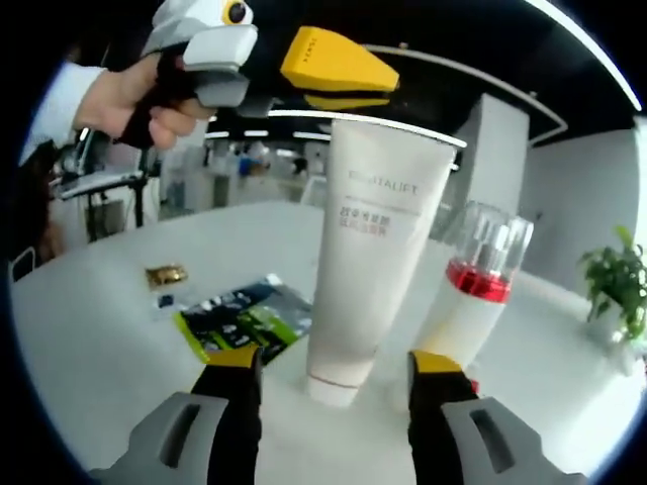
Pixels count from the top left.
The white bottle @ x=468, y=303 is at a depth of 3.8 in.
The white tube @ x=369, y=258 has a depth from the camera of 3.9 in.
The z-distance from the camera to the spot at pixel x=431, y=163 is 3.4 in.
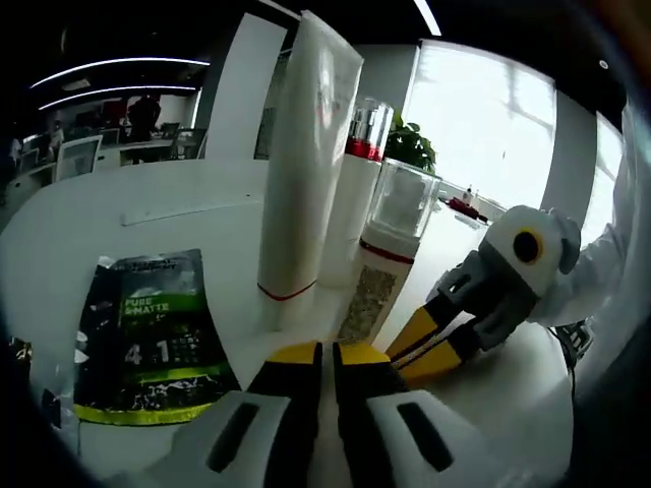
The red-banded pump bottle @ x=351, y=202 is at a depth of 6.3 in.
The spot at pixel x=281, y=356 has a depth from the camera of 3.6 in.
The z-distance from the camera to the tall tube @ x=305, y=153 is 3.5 in.
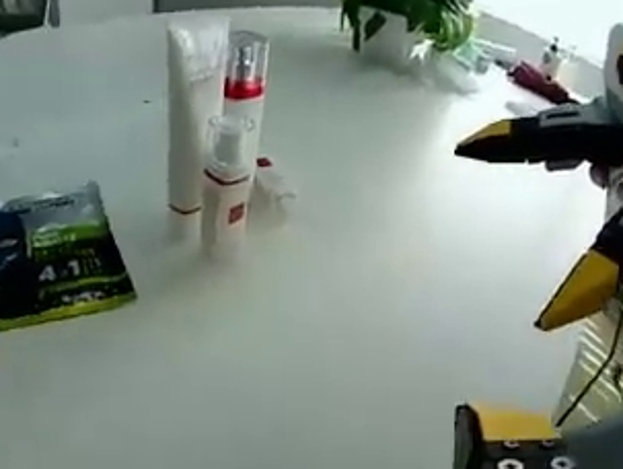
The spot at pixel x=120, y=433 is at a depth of 8.7 in.
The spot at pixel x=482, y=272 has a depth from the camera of 16.7 in.
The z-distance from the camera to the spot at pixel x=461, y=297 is 15.2 in.
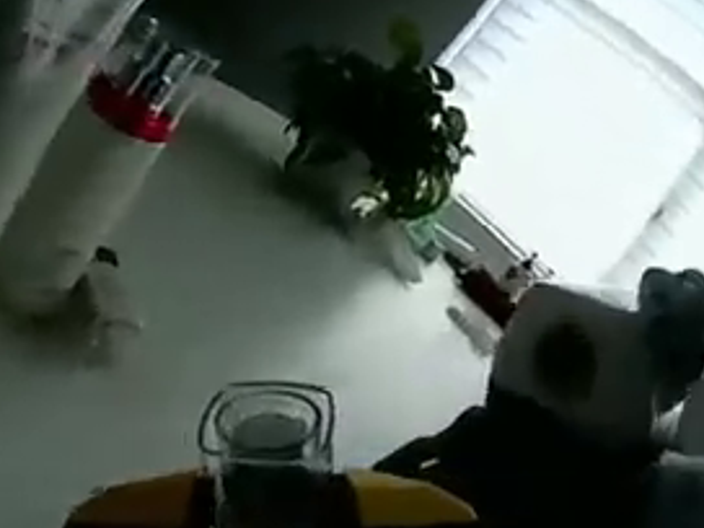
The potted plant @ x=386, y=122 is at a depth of 35.8 in.
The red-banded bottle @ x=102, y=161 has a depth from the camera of 8.5 in.
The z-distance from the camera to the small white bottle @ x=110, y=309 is 10.6 in.
